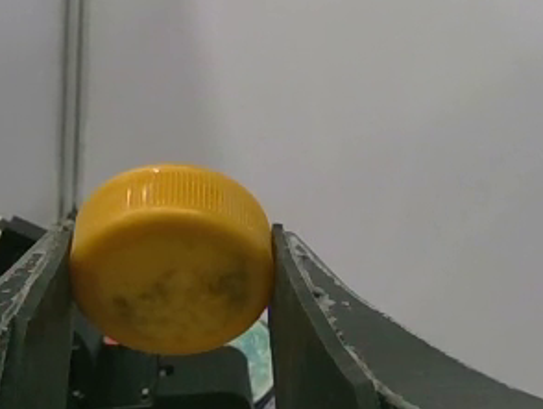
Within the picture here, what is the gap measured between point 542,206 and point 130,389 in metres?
0.499

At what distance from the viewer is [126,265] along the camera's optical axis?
0.131 meters

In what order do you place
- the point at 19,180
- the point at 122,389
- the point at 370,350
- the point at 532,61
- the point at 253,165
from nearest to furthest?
the point at 370,350 < the point at 122,389 < the point at 532,61 < the point at 253,165 < the point at 19,180

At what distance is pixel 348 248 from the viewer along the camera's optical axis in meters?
0.863

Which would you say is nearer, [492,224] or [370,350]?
[370,350]

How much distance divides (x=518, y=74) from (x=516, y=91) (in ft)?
0.052

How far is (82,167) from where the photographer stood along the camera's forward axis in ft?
3.672

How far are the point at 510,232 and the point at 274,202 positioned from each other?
287mm

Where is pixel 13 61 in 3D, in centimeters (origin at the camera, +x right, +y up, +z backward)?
(-36.1, 19.9, -97.1)

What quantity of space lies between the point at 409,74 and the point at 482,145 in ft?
0.338

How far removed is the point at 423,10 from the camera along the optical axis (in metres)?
0.733

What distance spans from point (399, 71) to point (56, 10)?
517 mm

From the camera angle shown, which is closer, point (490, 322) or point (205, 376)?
point (205, 376)

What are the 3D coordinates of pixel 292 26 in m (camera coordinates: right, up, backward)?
(0.024, 0.204, -0.828)

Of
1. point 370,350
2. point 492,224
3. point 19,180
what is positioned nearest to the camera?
point 370,350

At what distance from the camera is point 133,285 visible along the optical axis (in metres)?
0.134

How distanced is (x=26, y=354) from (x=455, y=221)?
72.5 centimetres

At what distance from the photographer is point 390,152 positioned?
798mm

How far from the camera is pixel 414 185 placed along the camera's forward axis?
2.600ft

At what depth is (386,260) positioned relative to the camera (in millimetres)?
837

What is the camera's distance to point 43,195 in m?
1.103

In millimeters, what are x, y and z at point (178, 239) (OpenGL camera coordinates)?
(-17, -6, -128)

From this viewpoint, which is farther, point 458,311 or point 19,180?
point 19,180
